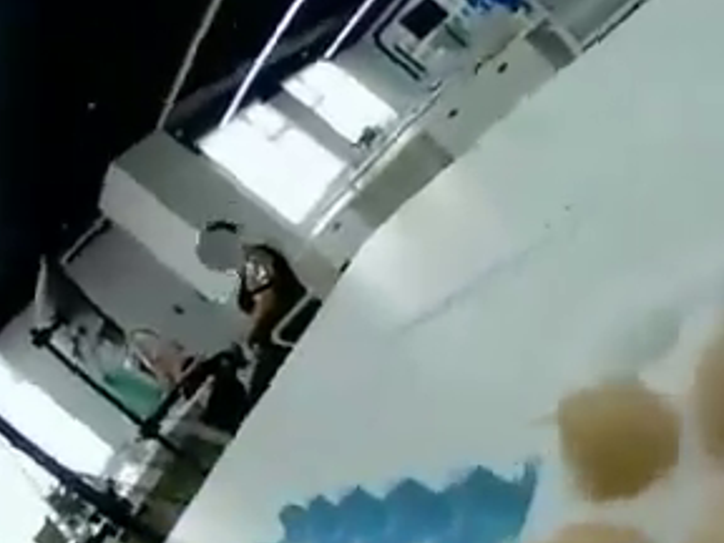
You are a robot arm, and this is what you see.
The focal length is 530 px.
(1) Which of the two, the point at (529, 390) or the blue egg tray at (431, 536), is further from the camera? Return JSON.
Solution: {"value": "point at (529, 390)"}
(2) Does the point at (647, 486) sit beyond the 20 cm mark from the camera? Return JSON.
Solution: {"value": false}
(3) Between the blue egg tray at (431, 536) and the point at (647, 486), how far is it, in centimetres? Return JSON.
Solution: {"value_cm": 10.8}
(4) How far away from the viewer does the point at (637, 227) sit, in centimetres? Return JSON.
Solution: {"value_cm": 31.7}
(5) Can you estimate how far the point at (529, 390) is from the point at (398, 285), in centimetres? Return JSON.
Solution: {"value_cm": 44.0}
(6) Where along the depth axis is the point at (662, 91), counting from the camera, in centimetres? Return JSON.
Solution: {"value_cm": 43.4}
(7) What depth would a depth sensor at the camera report for the point at (222, 297), in centimetres? Return JSON.
Solution: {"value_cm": 492.3}
